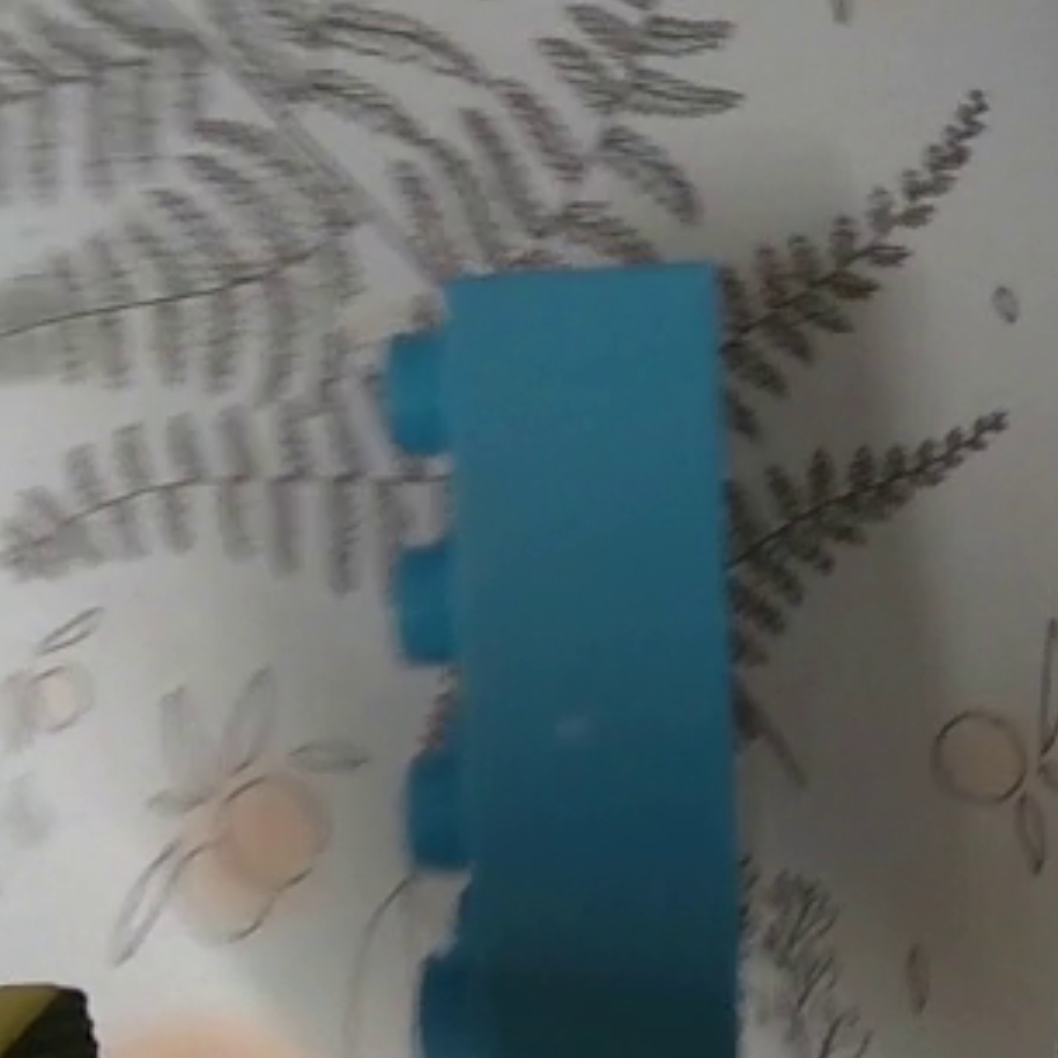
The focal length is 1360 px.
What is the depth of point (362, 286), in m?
0.126
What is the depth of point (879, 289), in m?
0.121
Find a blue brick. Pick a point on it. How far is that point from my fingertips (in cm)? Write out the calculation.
Where the fingertips would meet: pixel (582, 1042), depth ≈ 9.3 cm
Blue brick: pixel (567, 390), depth ≈ 9.4 cm
Ahead = object depth − fingertip depth = 9.4 − 9.3 = 0.1 cm
Right of the fingertips ≈ -0.1 cm
Down from the fingertips ≈ -4.5 cm
Distance = √(ahead² + right² + down²) = √(0.1² + (-0.1)² + (-4.5)²) = 4.5 cm
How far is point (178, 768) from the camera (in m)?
0.131
